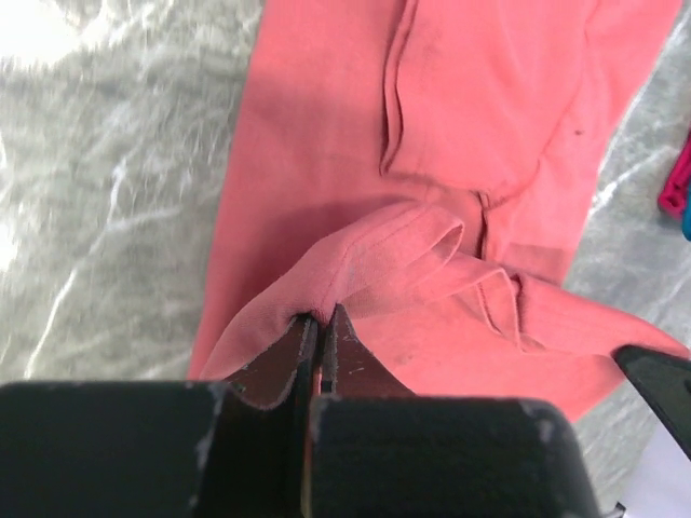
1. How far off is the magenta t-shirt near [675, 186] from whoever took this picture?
36.8 centimetres.
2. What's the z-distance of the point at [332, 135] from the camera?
That's 19.6 centimetres.
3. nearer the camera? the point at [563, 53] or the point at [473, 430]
The point at [473, 430], it seems.
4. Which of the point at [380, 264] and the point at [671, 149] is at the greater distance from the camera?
The point at [671, 149] is the farther one.
